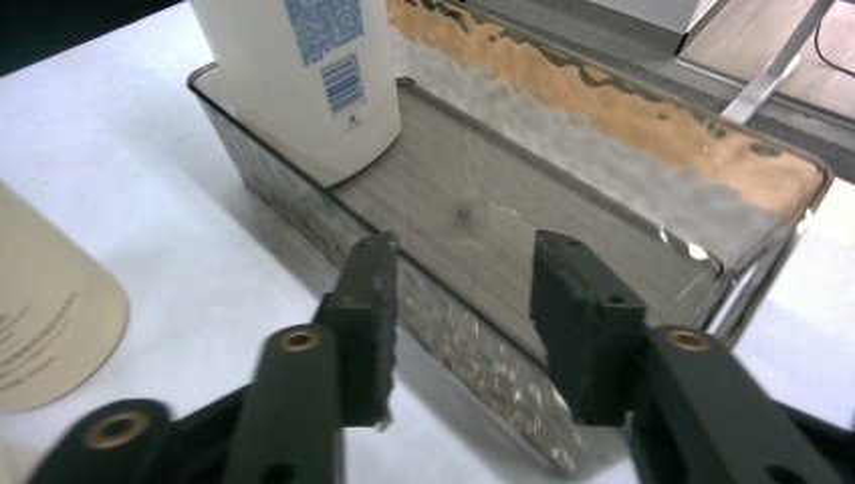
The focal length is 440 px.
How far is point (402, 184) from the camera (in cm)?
27.8
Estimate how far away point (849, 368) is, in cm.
20.6
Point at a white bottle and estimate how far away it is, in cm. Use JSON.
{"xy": [301, 49], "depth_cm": 20.3}
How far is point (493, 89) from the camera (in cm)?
28.7
